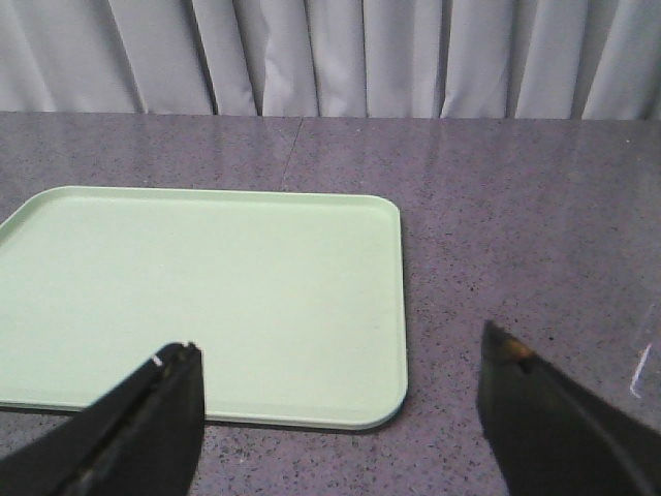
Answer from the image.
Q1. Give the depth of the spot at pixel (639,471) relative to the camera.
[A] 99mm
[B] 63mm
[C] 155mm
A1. [B] 63mm

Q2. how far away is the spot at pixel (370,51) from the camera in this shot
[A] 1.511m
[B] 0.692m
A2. [B] 0.692m

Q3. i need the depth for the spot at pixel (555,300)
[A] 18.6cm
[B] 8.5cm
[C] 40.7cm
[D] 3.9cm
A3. [C] 40.7cm

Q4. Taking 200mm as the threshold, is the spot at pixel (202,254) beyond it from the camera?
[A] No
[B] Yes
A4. [B] Yes

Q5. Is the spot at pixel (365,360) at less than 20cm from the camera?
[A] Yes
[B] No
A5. [B] No

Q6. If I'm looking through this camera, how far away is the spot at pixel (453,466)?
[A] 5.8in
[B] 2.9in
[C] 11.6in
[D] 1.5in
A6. [C] 11.6in

